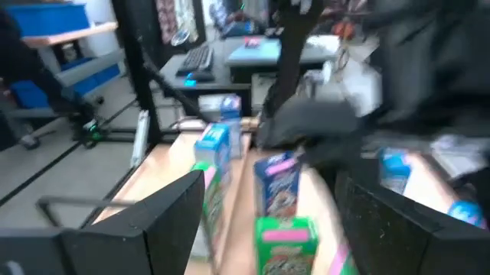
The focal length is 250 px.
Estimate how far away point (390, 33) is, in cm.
14.2
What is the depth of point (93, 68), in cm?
239.3
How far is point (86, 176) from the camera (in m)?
1.976
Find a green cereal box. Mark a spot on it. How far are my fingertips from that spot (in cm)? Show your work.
Where the fingertips would meet: at (271, 180), depth ≈ 10.9 cm
Green cereal box: at (286, 237), depth ≈ 29.8 cm
Forward = object depth − fingertip depth = 29.8 − 10.9 = 18.9 cm
Right of the fingertips ≈ 3.7 cm
Down from the fingertips ≈ 10.1 cm
Total distance = √(forward² + right² + down²) = √(18.9² + 3.7² + 10.1²) = 21.7 cm
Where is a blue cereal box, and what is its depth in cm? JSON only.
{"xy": [211, 146], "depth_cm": 40.3}
